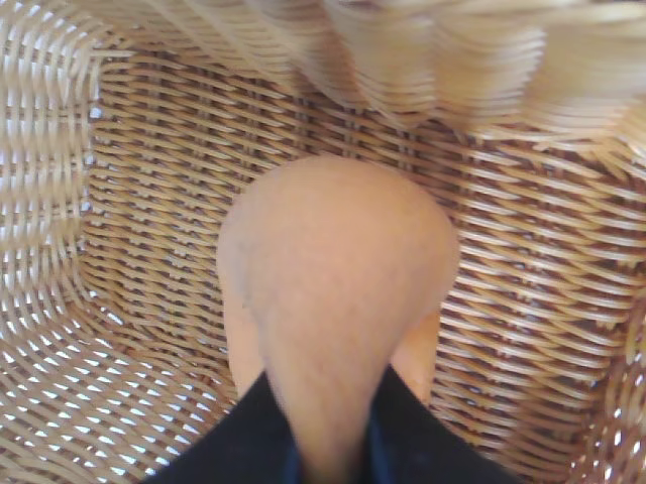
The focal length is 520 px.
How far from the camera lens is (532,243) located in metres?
0.175

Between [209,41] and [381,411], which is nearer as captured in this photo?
[381,411]

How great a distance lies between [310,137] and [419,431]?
5.33 inches

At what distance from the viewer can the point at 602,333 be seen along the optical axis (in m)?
0.170

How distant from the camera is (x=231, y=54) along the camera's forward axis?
0.590 ft

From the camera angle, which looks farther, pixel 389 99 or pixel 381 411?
pixel 389 99

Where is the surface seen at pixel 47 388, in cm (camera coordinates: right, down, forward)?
(-11.0, 6.3, 20.7)

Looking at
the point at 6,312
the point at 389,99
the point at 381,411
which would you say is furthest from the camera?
the point at 6,312

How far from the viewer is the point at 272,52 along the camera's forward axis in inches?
6.40

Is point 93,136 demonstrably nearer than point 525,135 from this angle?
No

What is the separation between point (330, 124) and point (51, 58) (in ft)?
0.372

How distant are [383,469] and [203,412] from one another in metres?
0.154

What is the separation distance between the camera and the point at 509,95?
139 millimetres

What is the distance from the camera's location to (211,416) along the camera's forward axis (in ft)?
0.674

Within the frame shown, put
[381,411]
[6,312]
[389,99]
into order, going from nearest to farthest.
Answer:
[381,411], [389,99], [6,312]

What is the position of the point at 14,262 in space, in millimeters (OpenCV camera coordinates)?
(-131, 13, 220)

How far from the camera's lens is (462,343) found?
0.187m

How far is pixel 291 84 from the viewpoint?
0.609 ft

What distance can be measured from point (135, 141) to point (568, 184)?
0.168m

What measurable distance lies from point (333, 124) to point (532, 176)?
7.1 cm

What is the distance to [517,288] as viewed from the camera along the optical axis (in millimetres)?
178

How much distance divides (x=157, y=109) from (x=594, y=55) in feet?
0.538

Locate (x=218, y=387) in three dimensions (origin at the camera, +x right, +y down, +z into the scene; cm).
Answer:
(-4.5, 6.6, 21.7)
